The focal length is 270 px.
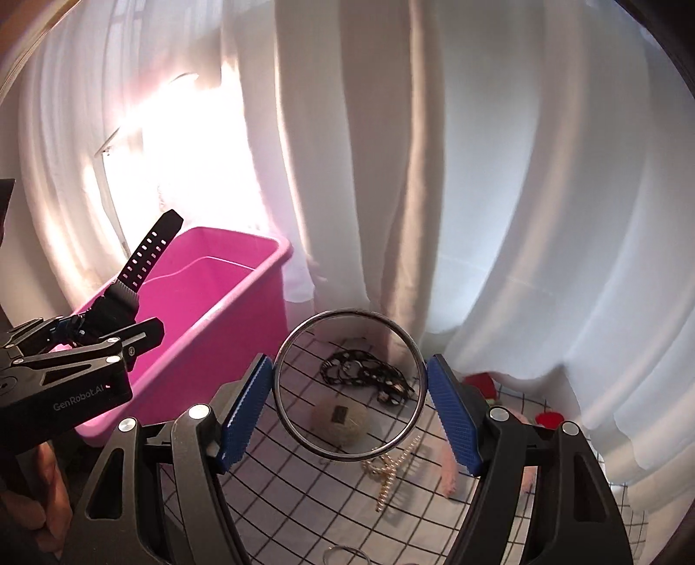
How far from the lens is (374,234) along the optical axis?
1.004ft

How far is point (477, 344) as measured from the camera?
0.267 metres

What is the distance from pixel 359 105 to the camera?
0.213 metres

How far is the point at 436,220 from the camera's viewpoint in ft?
0.716

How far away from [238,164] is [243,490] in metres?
0.444

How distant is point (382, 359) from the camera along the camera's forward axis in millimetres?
402

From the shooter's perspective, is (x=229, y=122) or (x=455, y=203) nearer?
(x=455, y=203)

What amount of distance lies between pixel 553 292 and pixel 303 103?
12.30 inches

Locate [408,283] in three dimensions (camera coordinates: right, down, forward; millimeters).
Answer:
(63, -13, 280)

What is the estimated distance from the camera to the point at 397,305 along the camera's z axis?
1.036 feet

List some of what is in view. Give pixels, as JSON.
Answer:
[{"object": "metal ring", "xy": [348, 385]}]

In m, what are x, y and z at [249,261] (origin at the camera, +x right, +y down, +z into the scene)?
(-0.161, -0.055, 0.407)

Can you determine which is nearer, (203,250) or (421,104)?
(421,104)

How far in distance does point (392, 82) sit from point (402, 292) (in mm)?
222

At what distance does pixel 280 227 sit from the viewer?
35.1cm

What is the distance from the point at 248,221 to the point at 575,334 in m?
0.506

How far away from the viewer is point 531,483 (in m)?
0.215

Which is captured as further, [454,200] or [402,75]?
[454,200]
